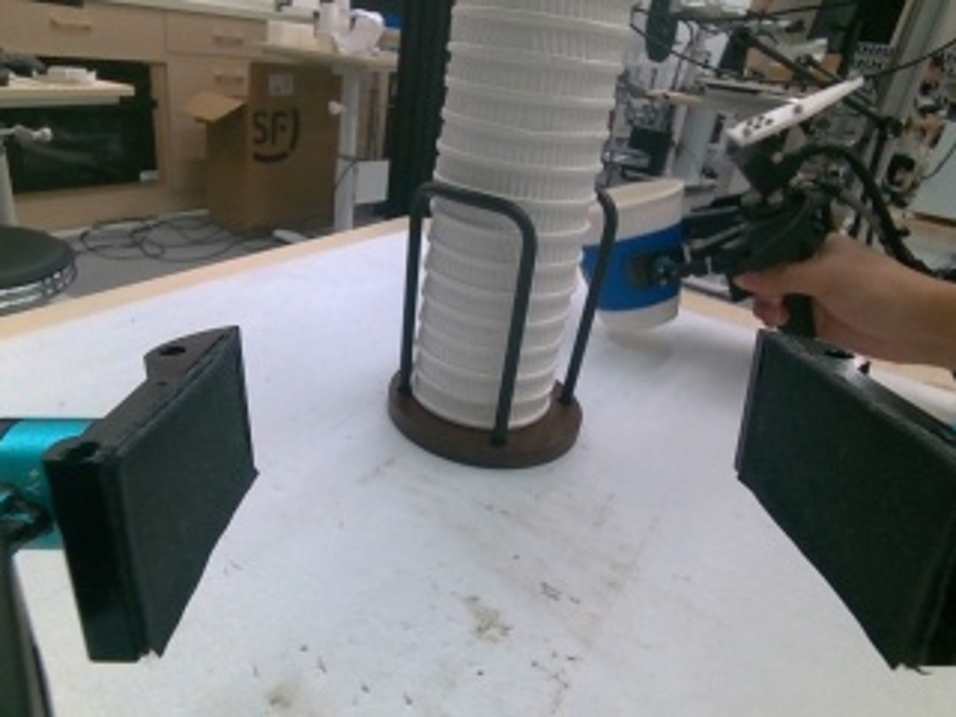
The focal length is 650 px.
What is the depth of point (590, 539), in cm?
28.2
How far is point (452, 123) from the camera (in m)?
0.288
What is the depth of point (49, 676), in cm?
19.8
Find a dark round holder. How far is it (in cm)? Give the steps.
Pixel: (503, 446)
Edges: (484, 463), (515, 206)
Size in the image = √((515 - 484)² + (463 - 206)²) = 259 px
True size ≈ 12.4 cm
Distance from the camera = focal length · true size / size in the image = 650 · 12.4 / 259 = 31.1 cm
